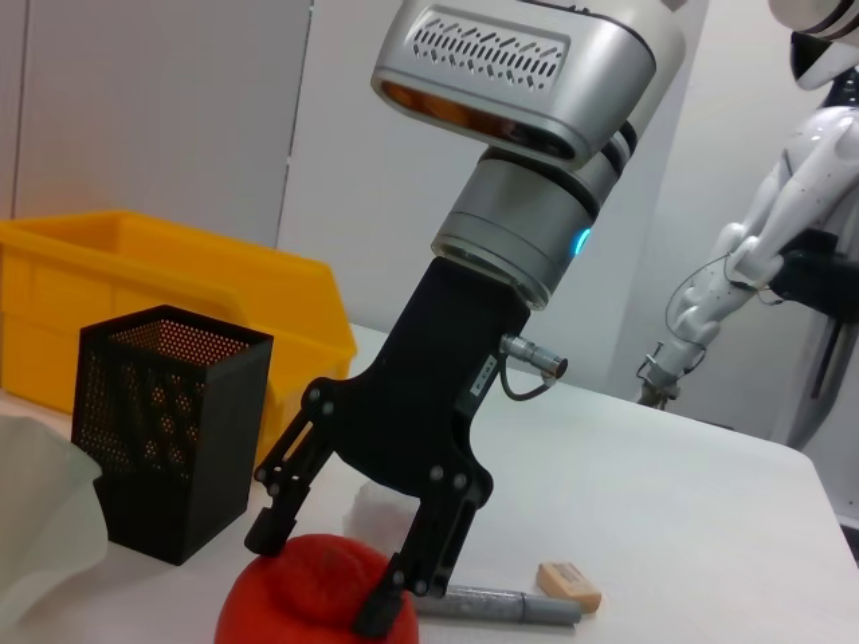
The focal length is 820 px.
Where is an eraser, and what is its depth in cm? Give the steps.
Position in the image: (561, 580)
Edge pixels: (539, 570), (600, 598)
Apparent span = sqrt((600 - 539)**2 + (598 - 570)**2) = 67 px
Real span ~ 3.6 cm
Depth = focal length * real span / apparent span = 820 * 3.6 / 67 = 44.1 cm
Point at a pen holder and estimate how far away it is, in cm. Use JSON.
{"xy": [171, 379], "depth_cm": 39.4}
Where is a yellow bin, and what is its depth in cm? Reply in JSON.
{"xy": [78, 271], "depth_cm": 52.7}
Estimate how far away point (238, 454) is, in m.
0.450
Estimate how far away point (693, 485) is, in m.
0.671
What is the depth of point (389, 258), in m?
0.933
